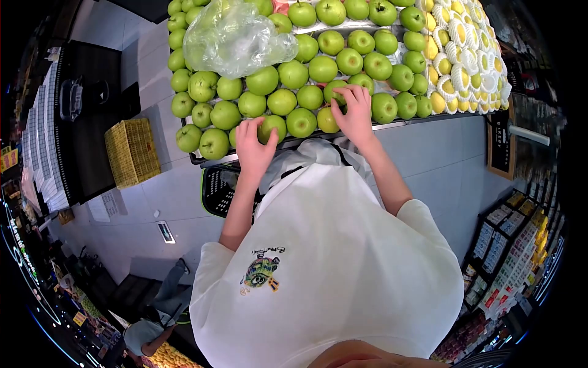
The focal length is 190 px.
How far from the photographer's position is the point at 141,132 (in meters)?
1.317

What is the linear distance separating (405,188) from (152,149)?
6.221 feet

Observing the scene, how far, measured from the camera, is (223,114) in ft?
1.472

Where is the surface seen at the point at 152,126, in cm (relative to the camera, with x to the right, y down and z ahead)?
(-127.4, -45.0, 145.1)

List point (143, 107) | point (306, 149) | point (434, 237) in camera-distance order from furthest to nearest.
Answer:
point (143, 107) > point (306, 149) > point (434, 237)

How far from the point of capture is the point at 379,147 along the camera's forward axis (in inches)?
15.36

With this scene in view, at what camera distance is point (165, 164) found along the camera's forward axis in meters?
1.501

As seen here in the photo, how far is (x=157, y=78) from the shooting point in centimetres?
132.5

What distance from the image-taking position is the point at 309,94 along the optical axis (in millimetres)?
447

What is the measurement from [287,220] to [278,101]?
0.298 metres

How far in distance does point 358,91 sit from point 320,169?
19.8 cm

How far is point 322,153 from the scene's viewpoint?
490mm

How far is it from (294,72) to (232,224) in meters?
0.394

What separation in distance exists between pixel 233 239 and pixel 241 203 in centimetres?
9.1

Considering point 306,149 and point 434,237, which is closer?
point 434,237

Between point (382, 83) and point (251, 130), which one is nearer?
point (251, 130)

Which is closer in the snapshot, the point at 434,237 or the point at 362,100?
the point at 434,237

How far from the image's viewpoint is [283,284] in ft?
0.697

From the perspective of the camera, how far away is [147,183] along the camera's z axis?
65.49 inches

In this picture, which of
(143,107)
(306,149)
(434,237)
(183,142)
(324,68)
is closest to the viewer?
(434,237)

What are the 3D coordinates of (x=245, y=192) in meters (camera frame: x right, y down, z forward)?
(-0.089, 0.043, 0.421)

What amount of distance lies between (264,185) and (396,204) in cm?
36.0

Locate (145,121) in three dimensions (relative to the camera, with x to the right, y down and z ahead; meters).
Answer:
(-1.306, -0.481, 1.358)
